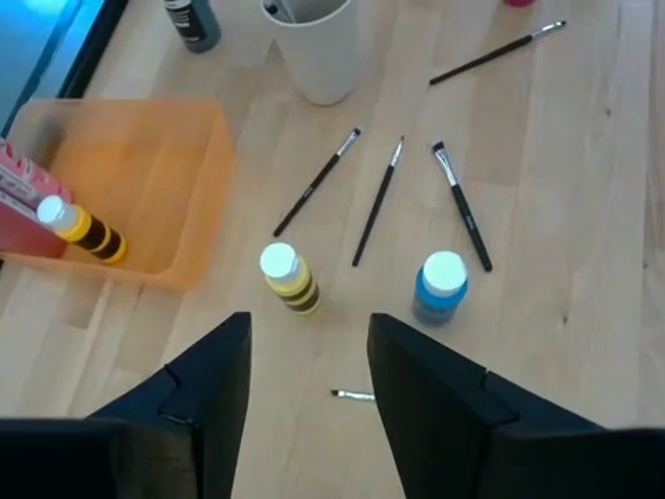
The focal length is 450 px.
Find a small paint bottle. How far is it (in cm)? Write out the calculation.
Position in the image: (293, 283)
Endpoints: (275, 291), (306, 265)
Size in pixels = √((306 − 275)² + (291 − 265)²) = 40 px
True size ≈ 3.0 cm
Distance = focal length × true size / size in pixels = 450 × 3.0 / 40 = 33.8 cm
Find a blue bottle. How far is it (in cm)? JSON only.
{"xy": [439, 284], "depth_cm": 28.6}
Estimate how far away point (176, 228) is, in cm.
47.5
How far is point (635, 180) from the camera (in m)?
0.37
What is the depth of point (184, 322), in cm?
43.3
